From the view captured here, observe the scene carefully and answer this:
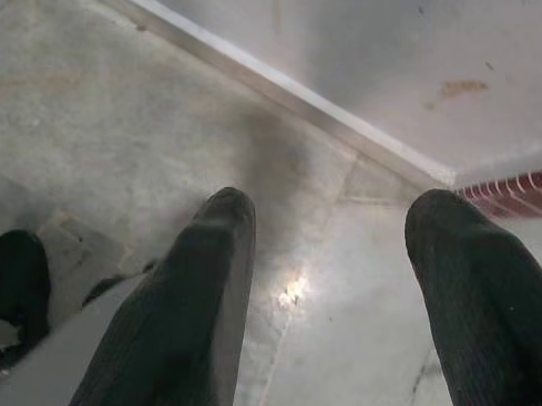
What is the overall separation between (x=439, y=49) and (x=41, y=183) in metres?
0.58

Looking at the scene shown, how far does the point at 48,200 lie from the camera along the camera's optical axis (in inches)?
26.37

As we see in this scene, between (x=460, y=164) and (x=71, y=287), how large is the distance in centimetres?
55.4

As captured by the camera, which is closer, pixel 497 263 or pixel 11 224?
pixel 497 263

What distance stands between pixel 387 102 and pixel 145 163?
367 millimetres

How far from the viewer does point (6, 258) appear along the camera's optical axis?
25.49 inches

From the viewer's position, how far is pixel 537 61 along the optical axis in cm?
28.3

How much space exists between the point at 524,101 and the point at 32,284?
0.64 m

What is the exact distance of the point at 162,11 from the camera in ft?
1.96

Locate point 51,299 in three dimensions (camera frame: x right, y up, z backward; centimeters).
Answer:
(-31.1, -13.6, -66.3)

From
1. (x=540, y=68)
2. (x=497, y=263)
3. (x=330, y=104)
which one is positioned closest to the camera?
(x=497, y=263)

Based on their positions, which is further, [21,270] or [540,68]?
[21,270]

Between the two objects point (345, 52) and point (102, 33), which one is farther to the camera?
point (102, 33)

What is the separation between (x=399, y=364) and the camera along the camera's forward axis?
2.150ft

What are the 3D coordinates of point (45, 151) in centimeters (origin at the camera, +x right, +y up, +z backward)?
(-32.8, 7.6, -67.4)

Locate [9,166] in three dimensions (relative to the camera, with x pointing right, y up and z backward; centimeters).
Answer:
(-37.9, 5.4, -67.4)

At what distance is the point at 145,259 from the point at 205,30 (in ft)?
1.08

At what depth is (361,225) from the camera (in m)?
0.66

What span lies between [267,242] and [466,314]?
0.60 metres

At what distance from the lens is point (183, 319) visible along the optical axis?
0.06 m

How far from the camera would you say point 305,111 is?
0.63m

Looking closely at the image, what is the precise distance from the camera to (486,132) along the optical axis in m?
0.41

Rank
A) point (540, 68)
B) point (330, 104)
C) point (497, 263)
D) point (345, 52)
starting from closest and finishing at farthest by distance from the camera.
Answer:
point (497, 263) < point (540, 68) < point (345, 52) < point (330, 104)
